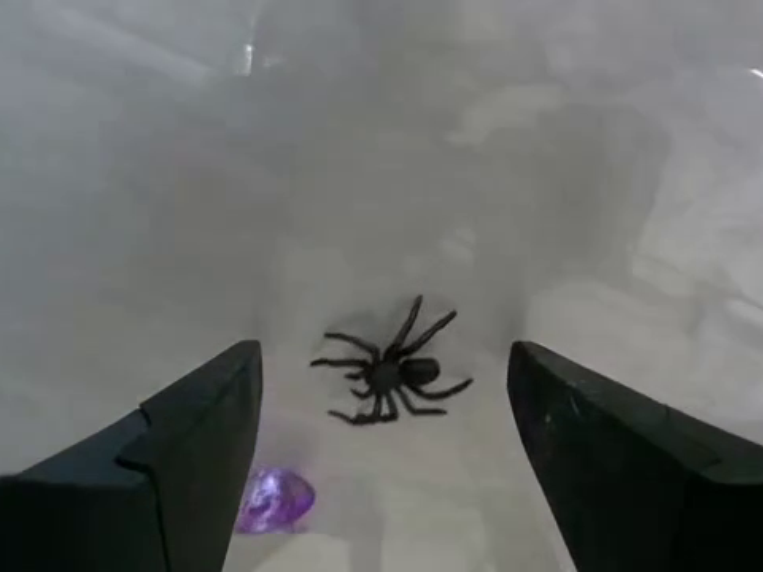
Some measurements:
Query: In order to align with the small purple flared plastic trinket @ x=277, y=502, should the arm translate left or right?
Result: left
